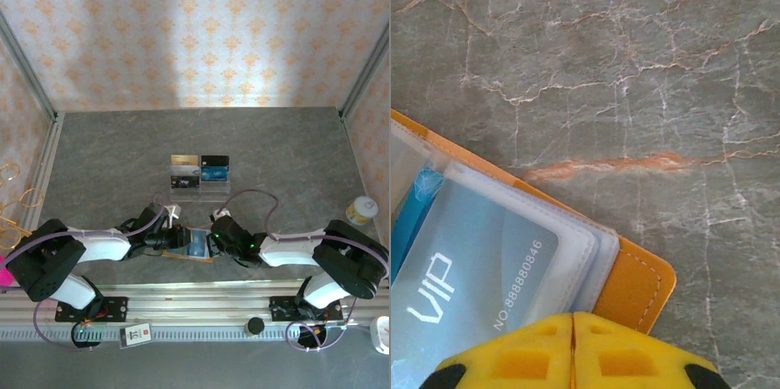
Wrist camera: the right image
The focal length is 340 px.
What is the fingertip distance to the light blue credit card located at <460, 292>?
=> 35 mm
